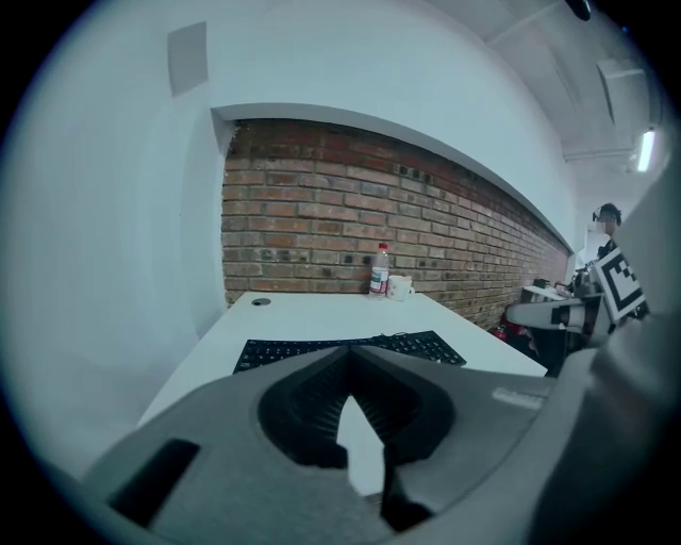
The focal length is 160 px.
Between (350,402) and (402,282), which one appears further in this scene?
(402,282)

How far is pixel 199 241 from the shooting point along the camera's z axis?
41.0 centimetres

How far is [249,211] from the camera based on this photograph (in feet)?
1.716

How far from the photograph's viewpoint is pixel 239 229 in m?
0.529

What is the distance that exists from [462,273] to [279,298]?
3.082ft

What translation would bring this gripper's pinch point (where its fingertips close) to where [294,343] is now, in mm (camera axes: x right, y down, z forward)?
(-107, 89, 185)

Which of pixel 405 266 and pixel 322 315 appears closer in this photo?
pixel 322 315

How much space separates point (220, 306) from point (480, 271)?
54.37 inches

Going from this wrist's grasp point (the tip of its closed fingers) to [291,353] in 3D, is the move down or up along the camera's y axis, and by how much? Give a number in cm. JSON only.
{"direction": "down", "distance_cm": 9.7}

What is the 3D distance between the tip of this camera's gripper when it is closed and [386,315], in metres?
0.424

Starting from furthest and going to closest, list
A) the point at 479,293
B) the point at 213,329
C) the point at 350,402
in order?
the point at 479,293, the point at 213,329, the point at 350,402

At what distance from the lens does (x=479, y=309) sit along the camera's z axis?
0.910m

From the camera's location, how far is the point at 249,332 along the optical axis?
34.7 cm

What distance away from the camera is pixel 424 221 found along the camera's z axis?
0.679 metres

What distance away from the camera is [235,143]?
449mm

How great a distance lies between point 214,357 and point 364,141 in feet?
2.735

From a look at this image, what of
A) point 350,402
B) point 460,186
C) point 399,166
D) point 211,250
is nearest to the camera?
point 350,402

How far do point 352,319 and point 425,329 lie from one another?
215 mm

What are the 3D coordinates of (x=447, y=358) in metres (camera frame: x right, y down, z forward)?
(0.210, 0.179, 0.275)

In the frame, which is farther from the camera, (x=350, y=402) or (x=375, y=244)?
(x=375, y=244)

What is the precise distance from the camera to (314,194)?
1.841 ft

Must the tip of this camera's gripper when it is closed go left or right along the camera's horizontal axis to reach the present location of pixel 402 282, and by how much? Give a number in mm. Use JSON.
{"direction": "right", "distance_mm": 220}

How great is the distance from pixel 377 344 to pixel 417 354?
0.085 meters

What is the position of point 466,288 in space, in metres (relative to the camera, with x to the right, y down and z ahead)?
(0.732, 0.107, 0.833)

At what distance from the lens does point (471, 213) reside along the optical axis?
28.88 inches

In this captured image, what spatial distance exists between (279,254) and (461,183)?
0.956 m

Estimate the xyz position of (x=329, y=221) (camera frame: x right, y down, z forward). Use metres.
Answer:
(-0.058, -0.187, 0.595)
